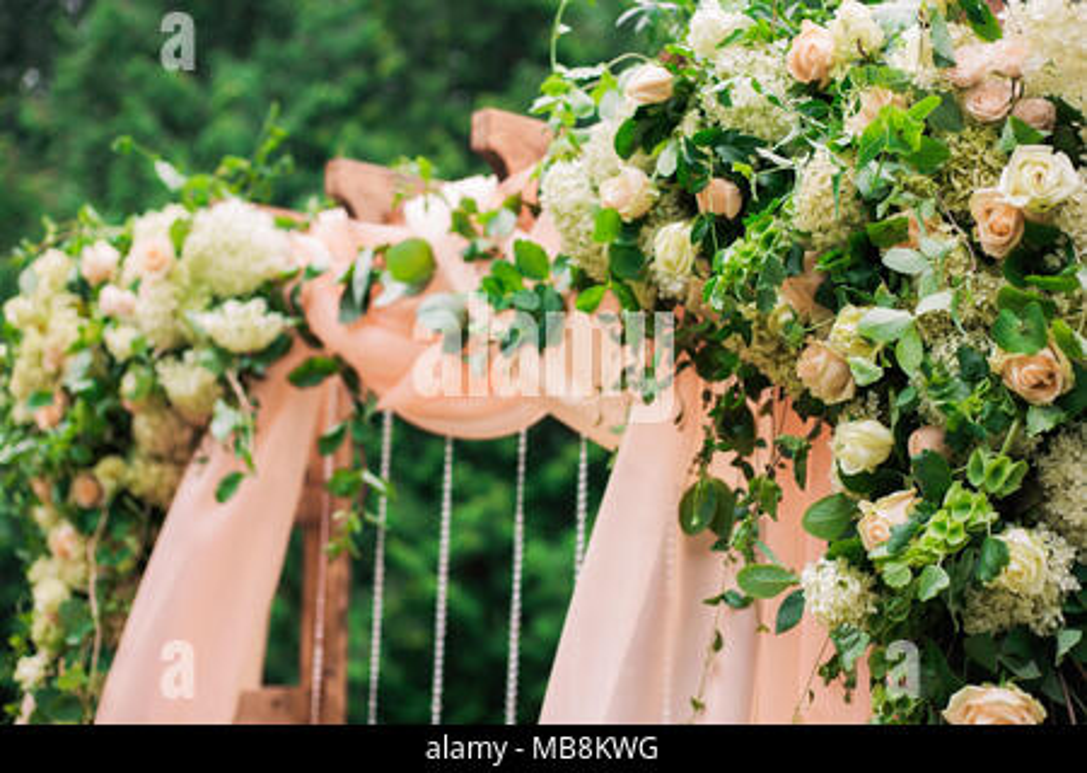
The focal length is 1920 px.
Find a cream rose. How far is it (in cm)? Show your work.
Position in the image: (994, 706)
Edge pixels: (948, 706), (1044, 708)
Size in pixels = √((1044 - 948)² + (708 - 706)²) = 96 px
Real size ≈ 7.1 cm
Distance from the camera = focal length × real size / size in pixels = 1920 × 7.1 / 96 = 142.0 cm
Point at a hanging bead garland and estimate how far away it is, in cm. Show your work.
Position in the image: (380, 573)
Edge pixels: (370, 723), (387, 411)
Size in pixels = √((387 - 370)² + (723 - 411)²) = 312 px
Real size ≈ 39.8 cm
Distance from the camera = focal length × real size / size in pixels = 1920 × 39.8 / 312 = 244.9 cm
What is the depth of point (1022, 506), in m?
1.455
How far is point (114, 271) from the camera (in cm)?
228.0
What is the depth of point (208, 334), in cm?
218.4
